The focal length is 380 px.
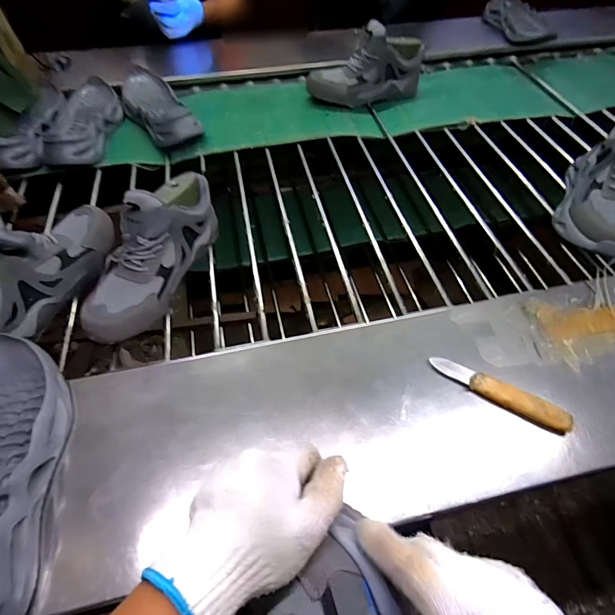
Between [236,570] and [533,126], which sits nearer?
[236,570]

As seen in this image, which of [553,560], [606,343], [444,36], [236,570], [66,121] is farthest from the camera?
[444,36]

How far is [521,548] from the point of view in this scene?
0.979 meters

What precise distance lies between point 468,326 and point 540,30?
40.88 inches

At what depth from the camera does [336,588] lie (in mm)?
268

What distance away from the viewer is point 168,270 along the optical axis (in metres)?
0.554

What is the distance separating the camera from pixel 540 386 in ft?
1.573

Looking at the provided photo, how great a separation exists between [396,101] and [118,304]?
2.731 feet

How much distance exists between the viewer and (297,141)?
85.4 cm

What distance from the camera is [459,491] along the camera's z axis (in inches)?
15.78

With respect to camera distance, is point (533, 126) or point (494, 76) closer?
point (533, 126)

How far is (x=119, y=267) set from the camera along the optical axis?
0.549 meters

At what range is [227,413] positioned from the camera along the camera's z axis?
0.455 meters

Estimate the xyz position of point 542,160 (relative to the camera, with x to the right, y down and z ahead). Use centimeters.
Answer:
(50.3, -31.5, 81.8)

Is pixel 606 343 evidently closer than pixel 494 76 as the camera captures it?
Yes

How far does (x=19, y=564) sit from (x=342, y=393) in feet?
1.139

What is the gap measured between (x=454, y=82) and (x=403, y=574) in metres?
1.151

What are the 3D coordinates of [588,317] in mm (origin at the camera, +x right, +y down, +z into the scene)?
(390, 14, 530)

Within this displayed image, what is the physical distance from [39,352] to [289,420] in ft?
1.023

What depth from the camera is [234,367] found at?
1.577ft

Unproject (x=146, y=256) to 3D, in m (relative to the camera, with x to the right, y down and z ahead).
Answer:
(-0.223, -0.071, 0.531)

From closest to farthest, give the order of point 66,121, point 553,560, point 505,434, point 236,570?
point 236,570
point 505,434
point 66,121
point 553,560

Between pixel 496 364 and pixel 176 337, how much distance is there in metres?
0.609
